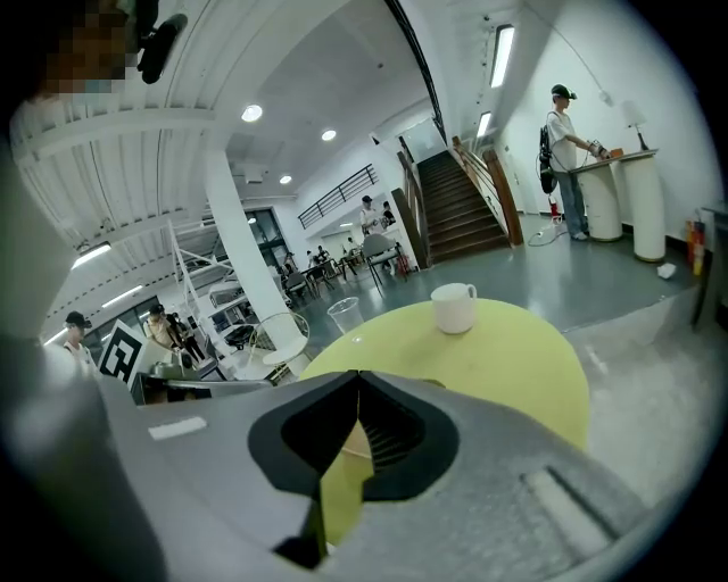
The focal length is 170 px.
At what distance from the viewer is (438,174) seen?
3.733 meters

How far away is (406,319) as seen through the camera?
48.8 cm

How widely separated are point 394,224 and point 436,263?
2.984ft

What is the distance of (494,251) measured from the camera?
73.95 inches

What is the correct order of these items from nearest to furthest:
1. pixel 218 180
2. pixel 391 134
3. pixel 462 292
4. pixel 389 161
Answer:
pixel 462 292 → pixel 218 180 → pixel 389 161 → pixel 391 134

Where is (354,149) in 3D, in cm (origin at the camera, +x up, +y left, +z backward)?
(521.4, 32.7, -548.8)

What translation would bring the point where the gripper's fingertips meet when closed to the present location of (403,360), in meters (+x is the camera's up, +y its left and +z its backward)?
(-0.103, -0.091, -0.231)

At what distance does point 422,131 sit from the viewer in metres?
4.899

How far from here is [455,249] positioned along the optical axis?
2.302 meters

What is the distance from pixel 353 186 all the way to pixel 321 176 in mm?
1647

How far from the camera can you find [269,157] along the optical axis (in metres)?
4.649

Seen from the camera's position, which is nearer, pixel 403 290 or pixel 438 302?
pixel 438 302

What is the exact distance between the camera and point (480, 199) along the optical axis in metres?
2.465

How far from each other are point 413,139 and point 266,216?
684.1cm

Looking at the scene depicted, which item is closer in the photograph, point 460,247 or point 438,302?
point 438,302

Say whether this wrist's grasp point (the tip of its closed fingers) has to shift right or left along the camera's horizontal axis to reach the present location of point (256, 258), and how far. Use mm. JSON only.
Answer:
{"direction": "left", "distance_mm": 996}

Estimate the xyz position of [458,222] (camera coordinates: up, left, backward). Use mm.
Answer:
(1071, -1594, -2534)

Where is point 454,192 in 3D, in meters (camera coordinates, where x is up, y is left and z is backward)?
(1.910, -1.855, -2.985)

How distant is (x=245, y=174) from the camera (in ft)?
15.016

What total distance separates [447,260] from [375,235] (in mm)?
1139

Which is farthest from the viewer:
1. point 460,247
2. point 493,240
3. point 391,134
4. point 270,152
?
point 391,134

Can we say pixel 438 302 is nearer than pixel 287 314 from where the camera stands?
Yes

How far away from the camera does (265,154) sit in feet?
14.513

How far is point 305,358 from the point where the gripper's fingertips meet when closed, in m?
1.600

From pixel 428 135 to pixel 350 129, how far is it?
2833 mm

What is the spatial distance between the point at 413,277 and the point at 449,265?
532mm

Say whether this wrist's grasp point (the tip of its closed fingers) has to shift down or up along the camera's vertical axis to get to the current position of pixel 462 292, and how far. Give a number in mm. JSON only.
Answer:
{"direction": "up", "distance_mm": 41}
